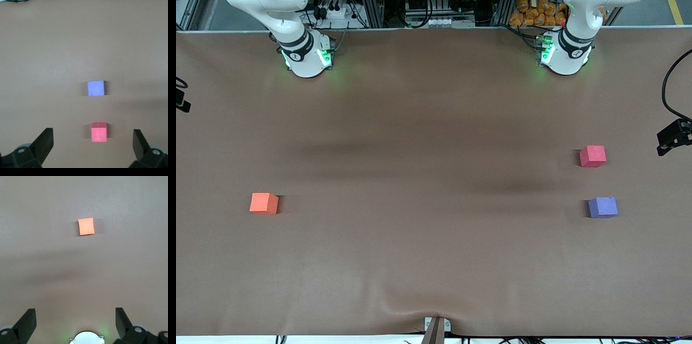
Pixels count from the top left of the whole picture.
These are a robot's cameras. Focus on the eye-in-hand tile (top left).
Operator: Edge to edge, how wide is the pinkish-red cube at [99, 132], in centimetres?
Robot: Maybe 6.2 centimetres.
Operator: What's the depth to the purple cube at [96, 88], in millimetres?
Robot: I'd estimate 527 millimetres.
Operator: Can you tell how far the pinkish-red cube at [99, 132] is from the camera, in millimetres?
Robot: I'd say 542 millimetres.
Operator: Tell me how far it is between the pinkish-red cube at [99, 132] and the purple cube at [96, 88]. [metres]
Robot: I'd say 0.179 metres.
